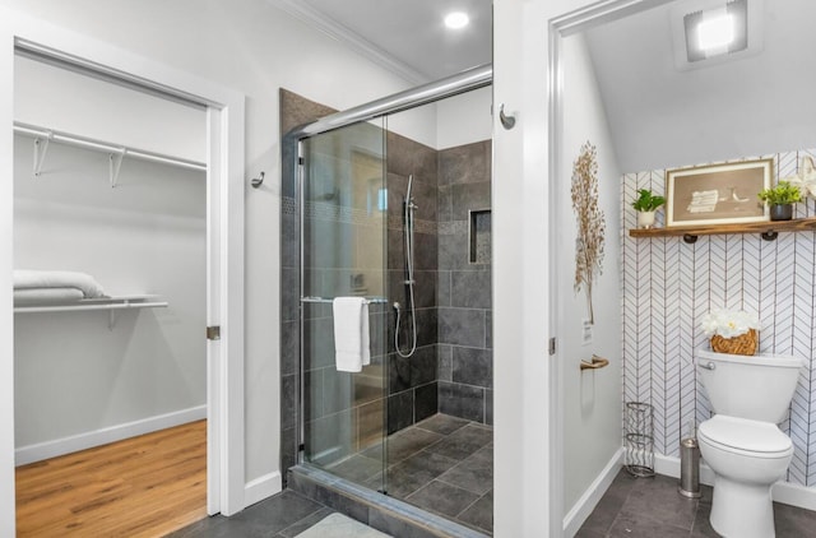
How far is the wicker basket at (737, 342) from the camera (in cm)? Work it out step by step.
Edges: (709, 342), (759, 342)
True size ≈ 26.8 cm
Size in pixels = 759 − 709 = 50 px
Focal length ≈ 440 px
Depth = focal length × true size ÷ size in pixels = 440 × 26.8 ÷ 50 = 235.8 cm
